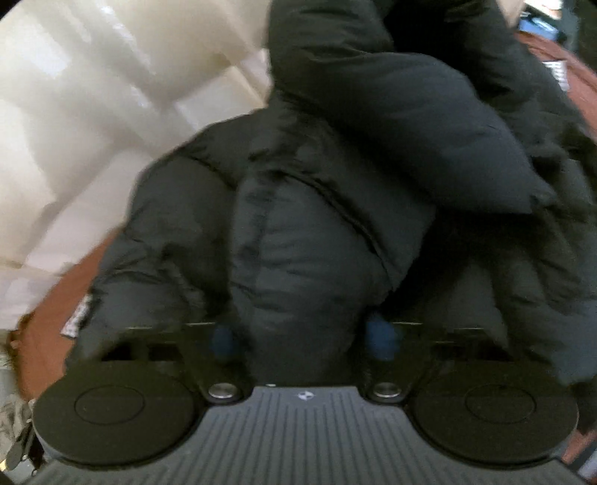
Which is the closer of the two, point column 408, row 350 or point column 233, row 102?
point column 408, row 350

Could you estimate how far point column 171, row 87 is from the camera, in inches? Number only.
11.2

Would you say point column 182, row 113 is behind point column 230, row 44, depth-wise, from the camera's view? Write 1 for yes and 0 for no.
1

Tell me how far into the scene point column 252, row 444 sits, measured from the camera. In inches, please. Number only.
1.6

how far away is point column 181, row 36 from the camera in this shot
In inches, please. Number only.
9.2

